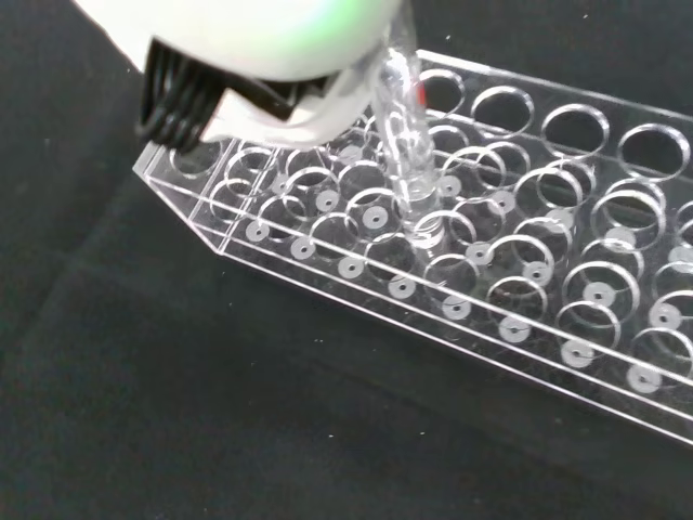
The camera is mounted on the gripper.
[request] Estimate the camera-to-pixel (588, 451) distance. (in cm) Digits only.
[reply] 23.8
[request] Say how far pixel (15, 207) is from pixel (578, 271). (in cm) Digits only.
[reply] 26.8
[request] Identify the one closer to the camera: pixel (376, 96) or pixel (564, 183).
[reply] pixel (376, 96)
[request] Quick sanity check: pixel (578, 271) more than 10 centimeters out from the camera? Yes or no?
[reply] yes
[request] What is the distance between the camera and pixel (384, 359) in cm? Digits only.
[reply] 26.5
